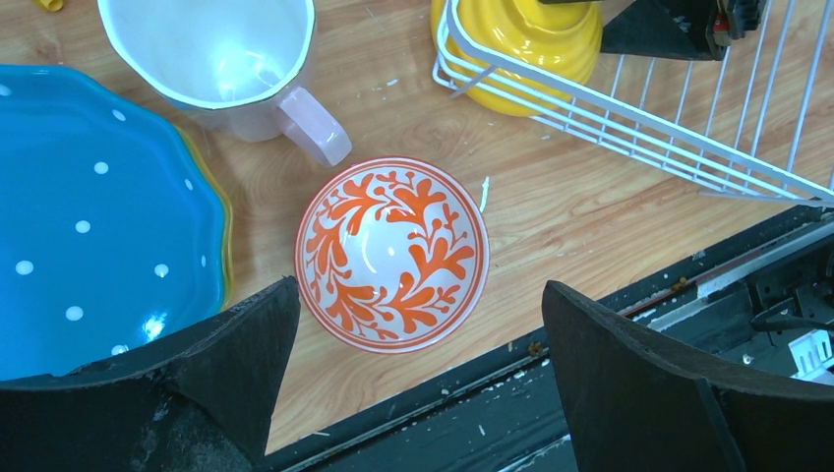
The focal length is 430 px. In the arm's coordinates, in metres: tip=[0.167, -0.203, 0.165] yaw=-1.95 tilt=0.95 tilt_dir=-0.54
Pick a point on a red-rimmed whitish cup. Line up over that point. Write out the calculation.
Red-rimmed whitish cup: pixel (391, 245)
Going straight down, the gripper lands at: (375, 274)
Offset right in the picture: about 0.012 m
Offset up in the picture: about 0.020 m
Picture right, in the arm's axes = (cos(yaw), sin(yaw)) = (cos(-1.95), sin(-1.95)) = (-0.370, -0.929)
Picture up, in the arm's axes = (-sin(yaw), cos(yaw)) = (0.929, -0.370)
Move = offset right * picture right + offset up * picture up = 0.012 * (-0.370, -0.929) + 0.020 * (0.929, -0.370) = (0.014, -0.019) m
Goal = tip + move = (0.167, -0.203) + (0.014, -0.019) = (0.181, -0.222) m
Length of the move = sqrt(0.014^2 + (-0.019)^2) = 0.024 m
Already lined up (within 0.02 m)? 0.024 >= 0.02, so no
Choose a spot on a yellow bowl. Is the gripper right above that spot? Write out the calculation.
Yellow bowl: pixel (548, 34)
Going straight down, the gripper lands at: (375, 274)
Offset right in the picture: about 0.098 m
Offset up in the picture: about 0.150 m
Picture right, in the arm's axes = (cos(yaw), sin(yaw)) = (cos(-1.95), sin(-1.95)) = (-0.370, -0.929)
Picture up, in the arm's axes = (-sin(yaw), cos(yaw)) = (0.929, -0.370)
Move = offset right * picture right + offset up * picture up = 0.098 * (-0.370, -0.929) + 0.150 * (0.929, -0.370) = (0.103, -0.147) m
Goal = tip + move = (0.167, -0.203) + (0.103, -0.147) = (0.270, -0.350) m
Length of the move = sqrt(0.103^2 + (-0.147)^2) = 0.179 m
Lined up (within 0.02 m)? 0.179 >= 0.02, so no
